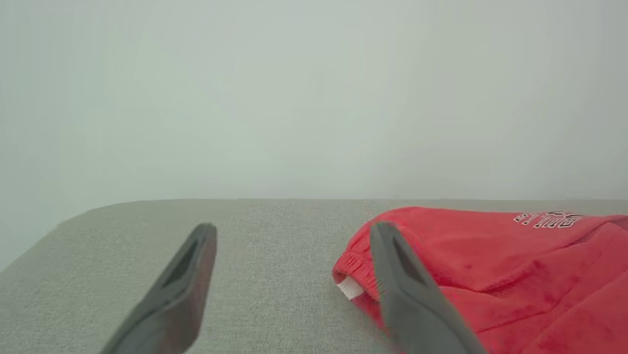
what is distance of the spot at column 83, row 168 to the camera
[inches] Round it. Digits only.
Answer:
26
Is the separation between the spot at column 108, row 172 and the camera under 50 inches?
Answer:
yes
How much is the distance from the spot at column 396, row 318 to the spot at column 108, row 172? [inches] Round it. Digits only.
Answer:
27
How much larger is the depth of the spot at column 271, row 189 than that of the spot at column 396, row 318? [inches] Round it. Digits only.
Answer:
23
